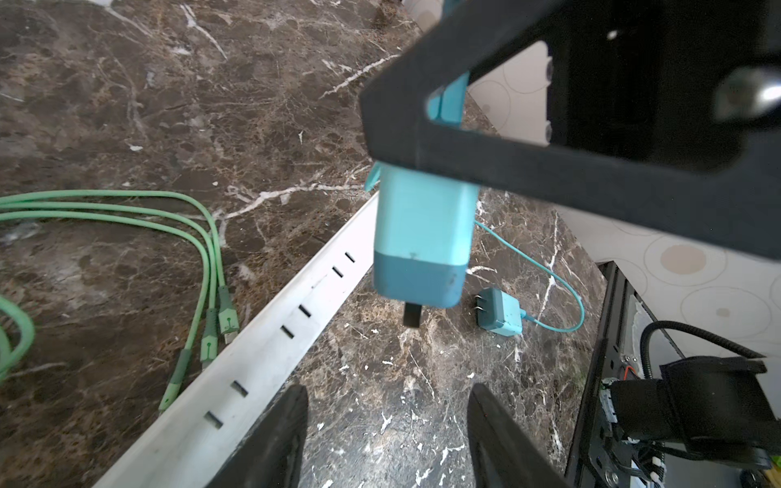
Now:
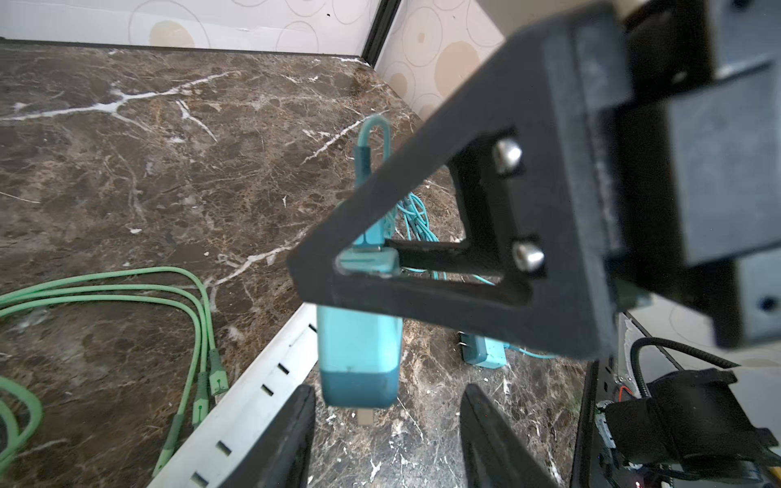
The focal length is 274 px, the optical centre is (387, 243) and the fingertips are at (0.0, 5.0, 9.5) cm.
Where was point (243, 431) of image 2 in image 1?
[261, 373]
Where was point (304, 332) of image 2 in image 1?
[327, 274]
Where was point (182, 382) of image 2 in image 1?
[189, 317]
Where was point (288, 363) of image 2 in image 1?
[309, 305]
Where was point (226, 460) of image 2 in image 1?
[242, 402]
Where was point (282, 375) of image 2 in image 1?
[303, 318]
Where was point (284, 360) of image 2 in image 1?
[306, 302]
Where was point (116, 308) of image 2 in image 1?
[116, 231]
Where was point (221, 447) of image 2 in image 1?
[236, 387]
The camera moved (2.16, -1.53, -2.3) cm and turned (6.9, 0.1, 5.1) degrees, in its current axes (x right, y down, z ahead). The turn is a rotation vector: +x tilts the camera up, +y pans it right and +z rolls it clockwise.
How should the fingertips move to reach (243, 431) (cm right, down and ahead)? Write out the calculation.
In image 1: (261, 373)
Lens distortion: small
Without the rotation = (261, 373) rotated by (-6.9, -0.1, -5.1) degrees = (266, 428)
Disparity in x = 266 - 243 = 23 px
Pixels from centre = 266 - 387 = -121 px
Depth = (focal length · move right - pixels from centre · move ahead) / disparity = (274 · 2.16 - (-121) · (-2.3)) / 23 = (591.84 - 278.3) / 23 = 313.54 / 23 = 13.6 cm
Right of the camera ≈ -7.1 cm
Down from the camera ≈ 8.7 cm
Offset = (right, down, depth) - fingertips = (-7.1, 8.7, 13.6) - (0.0, 5.0, 9.5) = (-7.1, 3.7, 4.1) cm
Between the fingers? no
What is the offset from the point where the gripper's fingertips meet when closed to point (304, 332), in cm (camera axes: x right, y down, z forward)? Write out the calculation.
In image 1: (327, 274)
Lens distortion: small
Without the rotation = (327, 274) rotated by (-6.9, -0.1, -5.1) degrees = (330, 313)
Disparity in x = 330 - 304 = 26 px
Pixels from centre = 330 - 387 = -57 px
Depth = (focal length · move right - pixels from centre · move ahead) / disparity = (274 · 2.16 - (-57) · (-2.3)) / 26 = (591.84 - 131.1) / 26 = 460.74 / 26 = 17.7 cm
Right of the camera ≈ -5.4 cm
Down from the camera ≈ 5.4 cm
Offset = (right, down, depth) - fingertips = (-5.4, 5.4, 17.7) - (0.0, 5.0, 9.5) = (-5.4, 0.4, 8.2) cm
Between the fingers? no
